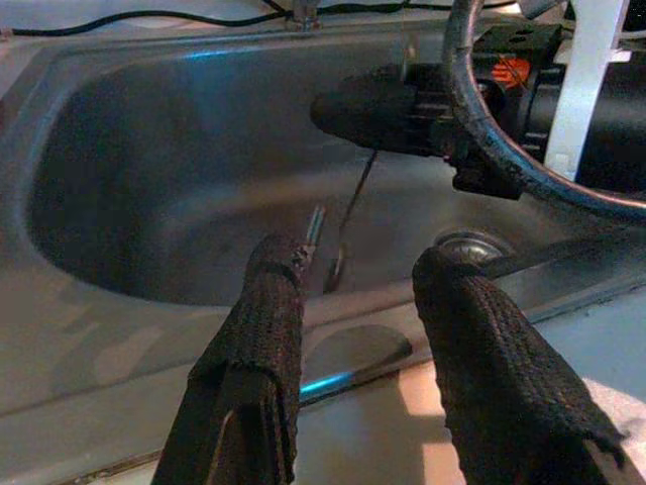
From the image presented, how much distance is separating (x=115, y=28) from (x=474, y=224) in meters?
0.433

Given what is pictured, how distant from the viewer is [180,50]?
372 millimetres

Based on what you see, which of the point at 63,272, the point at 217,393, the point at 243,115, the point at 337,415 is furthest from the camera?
the point at 243,115

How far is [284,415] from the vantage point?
0.207ft

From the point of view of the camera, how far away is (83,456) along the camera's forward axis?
0.294 ft

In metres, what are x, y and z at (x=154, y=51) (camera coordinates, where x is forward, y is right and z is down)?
(0.365, -0.155, -0.175)

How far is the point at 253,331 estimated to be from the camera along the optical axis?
0.222 ft

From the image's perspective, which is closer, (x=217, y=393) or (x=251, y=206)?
(x=217, y=393)

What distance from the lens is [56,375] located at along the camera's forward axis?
0.349ft

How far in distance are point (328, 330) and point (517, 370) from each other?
58 millimetres

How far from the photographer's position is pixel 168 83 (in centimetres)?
36.7

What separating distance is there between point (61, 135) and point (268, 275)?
0.240 metres

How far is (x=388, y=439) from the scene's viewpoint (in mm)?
98

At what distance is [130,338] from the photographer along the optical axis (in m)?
0.118

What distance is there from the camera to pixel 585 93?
117 mm

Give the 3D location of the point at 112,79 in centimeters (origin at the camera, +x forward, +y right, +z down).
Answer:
(33.0, -17.4, -13.5)

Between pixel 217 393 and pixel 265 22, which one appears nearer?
pixel 217 393

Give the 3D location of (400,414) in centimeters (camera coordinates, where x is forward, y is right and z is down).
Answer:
(10.2, 1.9, 4.3)

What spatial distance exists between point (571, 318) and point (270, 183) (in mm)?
389

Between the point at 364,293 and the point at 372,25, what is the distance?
41.2 centimetres

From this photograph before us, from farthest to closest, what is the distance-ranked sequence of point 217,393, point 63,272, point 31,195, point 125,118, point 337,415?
point 125,118 → point 31,195 → point 63,272 → point 337,415 → point 217,393

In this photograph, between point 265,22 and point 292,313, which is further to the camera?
point 265,22

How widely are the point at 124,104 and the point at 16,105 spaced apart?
88 mm
